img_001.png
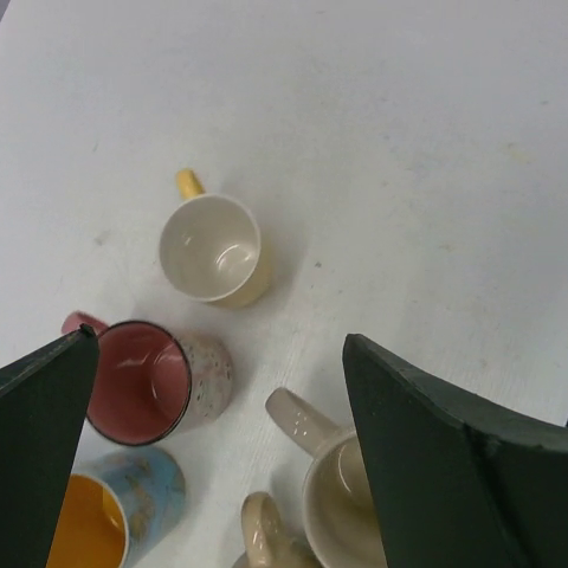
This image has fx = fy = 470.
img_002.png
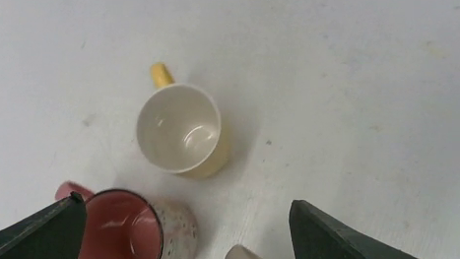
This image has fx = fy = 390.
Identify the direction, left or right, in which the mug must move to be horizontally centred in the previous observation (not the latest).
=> right
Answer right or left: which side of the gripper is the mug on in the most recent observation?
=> left
